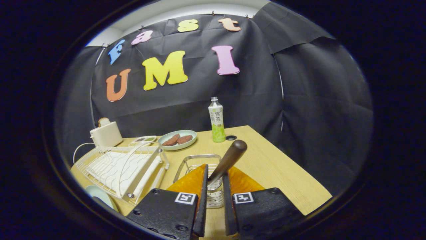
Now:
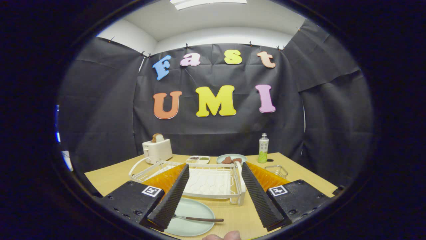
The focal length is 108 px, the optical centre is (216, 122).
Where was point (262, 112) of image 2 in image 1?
[221, 74]
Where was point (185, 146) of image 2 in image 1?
[137, 126]
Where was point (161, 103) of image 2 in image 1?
[112, 85]
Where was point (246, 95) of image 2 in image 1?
[201, 58]
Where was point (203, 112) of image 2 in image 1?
[151, 84]
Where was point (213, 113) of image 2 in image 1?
[161, 83]
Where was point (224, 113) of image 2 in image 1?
[174, 80]
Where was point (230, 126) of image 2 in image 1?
[181, 95]
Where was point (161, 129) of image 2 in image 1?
[114, 113]
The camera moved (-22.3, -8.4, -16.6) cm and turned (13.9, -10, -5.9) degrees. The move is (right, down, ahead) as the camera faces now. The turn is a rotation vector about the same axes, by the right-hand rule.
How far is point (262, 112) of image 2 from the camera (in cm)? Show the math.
Match in image 1: (221, 74)
Lens distortion: too large to triangulate
Estimated depth ≈ 88.5 cm
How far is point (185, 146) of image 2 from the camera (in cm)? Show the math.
Match in image 1: (137, 126)
Lens distortion: too large to triangulate
Estimated depth ≈ 91.7 cm
